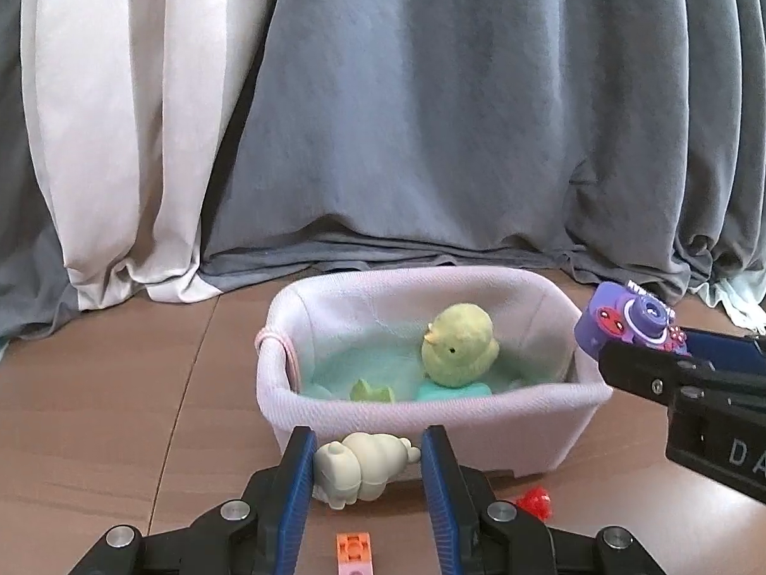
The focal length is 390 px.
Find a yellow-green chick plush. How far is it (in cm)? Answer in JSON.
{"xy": [459, 346], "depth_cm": 27.1}
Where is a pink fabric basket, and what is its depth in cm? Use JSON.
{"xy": [522, 432], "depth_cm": 22.1}
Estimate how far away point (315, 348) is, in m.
0.31
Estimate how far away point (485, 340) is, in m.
0.27
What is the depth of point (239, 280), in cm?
51.1
